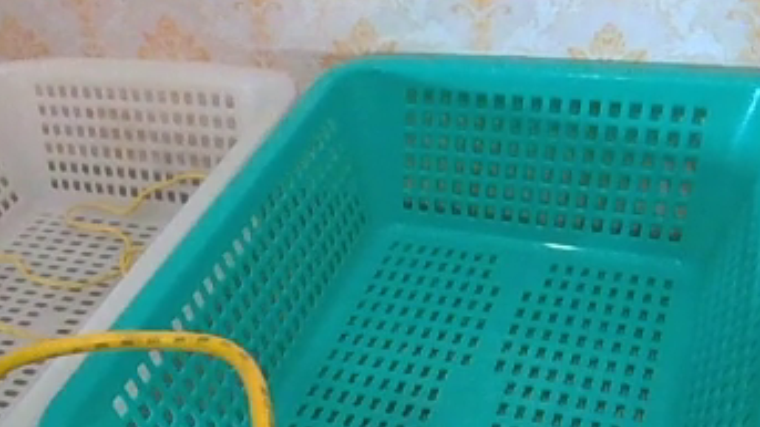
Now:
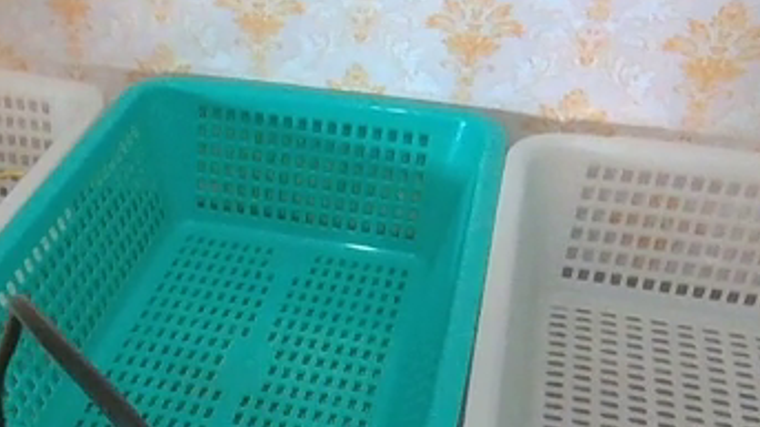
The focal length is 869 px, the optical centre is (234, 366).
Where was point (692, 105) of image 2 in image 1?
out of view
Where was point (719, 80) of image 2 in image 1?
out of view
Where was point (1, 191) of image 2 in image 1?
[180, 197]
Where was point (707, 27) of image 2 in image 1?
out of view
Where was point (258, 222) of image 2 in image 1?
[477, 224]
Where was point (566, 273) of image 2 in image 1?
out of view
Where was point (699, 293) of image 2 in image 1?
out of view
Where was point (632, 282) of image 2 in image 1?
out of view
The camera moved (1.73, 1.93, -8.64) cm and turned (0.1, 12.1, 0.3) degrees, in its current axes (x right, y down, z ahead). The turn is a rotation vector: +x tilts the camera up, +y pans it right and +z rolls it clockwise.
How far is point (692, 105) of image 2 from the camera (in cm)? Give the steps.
Match in image 1: out of view, so can't triangulate
Depth by eye ≈ 53.7 cm
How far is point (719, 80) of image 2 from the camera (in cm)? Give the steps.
Match in image 1: out of view, so can't triangulate
Depth by eye ≈ 52.3 cm
